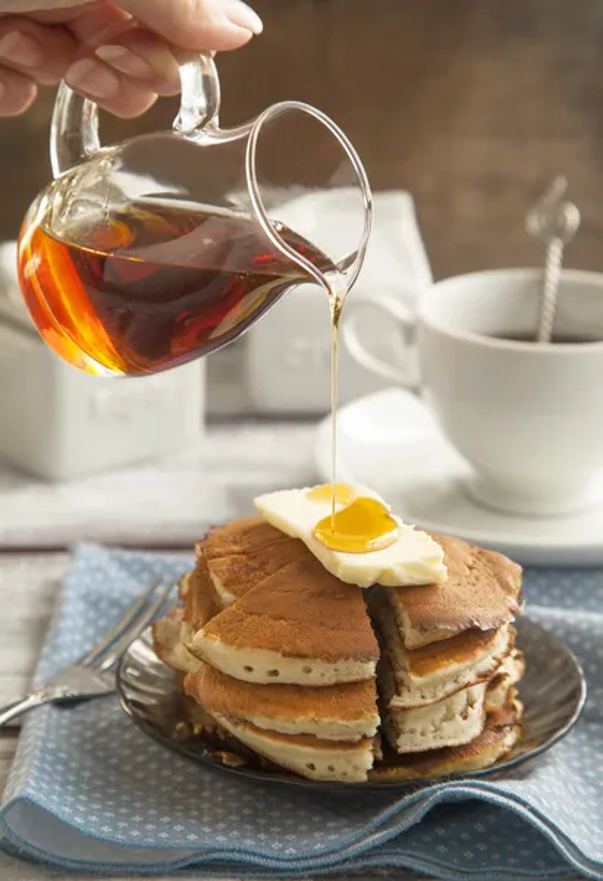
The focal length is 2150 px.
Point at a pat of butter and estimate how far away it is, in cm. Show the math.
Pixel: (355, 567)
Endpoints: (256, 501), (443, 579)
Size in the image = √((443 - 256)² + (579 - 501)²) = 203 px
True size ≈ 6.6 cm
Depth = focal length × true size / size in the image = 2150 × 6.6 / 203 = 69.9 cm
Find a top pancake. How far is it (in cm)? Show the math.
Pixel: (300, 615)
Endpoints: (212, 618), (368, 620)
Size in the image = √((368 - 212)² + (620 - 618)²) = 156 px
True size ≈ 5.0 cm
Depth = focal length × true size / size in the image = 2150 × 5.0 / 156 = 68.9 cm
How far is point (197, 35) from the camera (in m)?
0.71
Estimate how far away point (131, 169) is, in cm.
70.0
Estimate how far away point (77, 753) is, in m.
0.72
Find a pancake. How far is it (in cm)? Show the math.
Pixel: (289, 705)
Endpoints: (185, 689), (377, 718)
Size in the image = √((377 - 185)² + (718 - 689)²) = 194 px
True size ≈ 6.1 cm
Depth = focal length × true size / size in the image = 2150 × 6.1 / 194 = 67.6 cm
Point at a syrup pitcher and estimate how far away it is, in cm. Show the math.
Pixel: (181, 228)
Endpoints: (22, 292), (357, 157)
Size in the image = √((357 - 22)² + (292 - 157)²) = 361 px
True size ≈ 11.5 cm
Depth = focal length × true size / size in the image = 2150 × 11.5 / 361 = 68.5 cm
